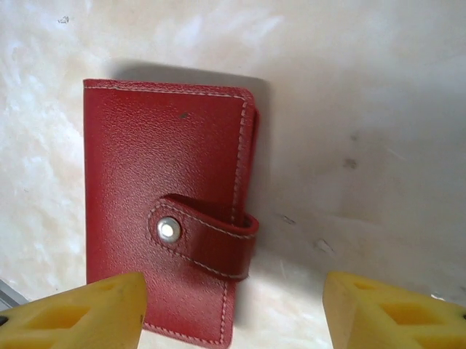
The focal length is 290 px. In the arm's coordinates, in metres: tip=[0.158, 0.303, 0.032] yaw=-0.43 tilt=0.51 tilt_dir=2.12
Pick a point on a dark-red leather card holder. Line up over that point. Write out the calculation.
Dark-red leather card holder: pixel (169, 147)
Going straight down, the gripper lands at: (245, 273)
Offset right in the image ≈ -0.030 m
Offset up in the image ≈ 0.044 m
Image right, in the arm's axes = (cos(yaw), sin(yaw)) = (cos(-0.43), sin(-0.43)) = (0.909, -0.417)
Image up, in the arm's axes = (-sin(yaw), cos(yaw)) = (0.417, 0.909)
Move = offset right · image right + offset up · image up = -0.030 · (0.909, -0.417) + 0.044 · (0.417, 0.909) = (-0.009, 0.053) m
Goal = tip + move = (0.158, 0.303) + (-0.009, 0.053) = (0.149, 0.356) m
Distance to move = √((-0.009)² + 0.053²) = 0.054 m
Lined up already (within 0.02 m)? 0.054 ≥ 0.02, so no
